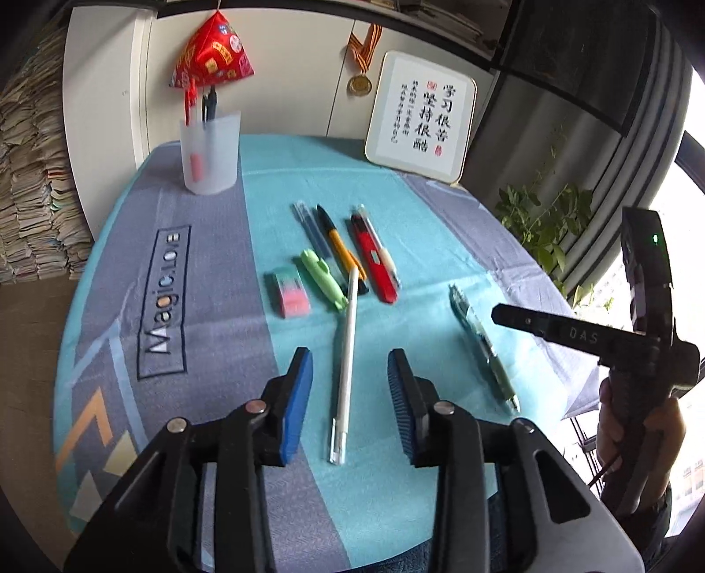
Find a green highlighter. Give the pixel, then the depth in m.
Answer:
[324,284], 0.214 m

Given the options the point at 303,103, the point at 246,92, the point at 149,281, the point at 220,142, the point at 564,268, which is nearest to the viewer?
the point at 149,281

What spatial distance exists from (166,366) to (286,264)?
134mm

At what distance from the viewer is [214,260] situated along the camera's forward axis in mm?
215

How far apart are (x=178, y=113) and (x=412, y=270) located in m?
0.70

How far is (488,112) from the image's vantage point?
756 mm

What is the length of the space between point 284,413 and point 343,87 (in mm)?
775

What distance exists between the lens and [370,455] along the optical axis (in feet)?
0.47

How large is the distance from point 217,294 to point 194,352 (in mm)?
54

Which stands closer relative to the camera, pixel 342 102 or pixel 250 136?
pixel 250 136

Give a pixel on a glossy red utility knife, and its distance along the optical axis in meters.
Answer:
(375, 260), 0.254 meters

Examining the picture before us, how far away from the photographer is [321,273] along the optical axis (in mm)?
219

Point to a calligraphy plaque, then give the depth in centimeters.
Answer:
(421, 117), 40.9 centimeters

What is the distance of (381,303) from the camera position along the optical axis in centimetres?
22.8

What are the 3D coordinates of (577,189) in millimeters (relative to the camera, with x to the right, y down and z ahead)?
(641, -282, 540)

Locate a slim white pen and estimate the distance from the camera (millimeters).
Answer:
[346, 366], 177 millimeters

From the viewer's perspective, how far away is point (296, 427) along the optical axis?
0.246ft

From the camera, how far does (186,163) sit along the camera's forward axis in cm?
25.1

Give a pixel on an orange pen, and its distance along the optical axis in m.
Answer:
(342, 247), 0.254 m

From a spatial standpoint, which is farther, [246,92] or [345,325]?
[246,92]

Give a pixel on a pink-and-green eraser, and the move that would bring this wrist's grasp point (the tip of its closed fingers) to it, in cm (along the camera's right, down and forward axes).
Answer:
[289, 293], offset (-4.8, -3.1, 6.7)

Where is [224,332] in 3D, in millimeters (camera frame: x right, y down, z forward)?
(-91, 31, 172)

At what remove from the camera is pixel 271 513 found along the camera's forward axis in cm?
10.5
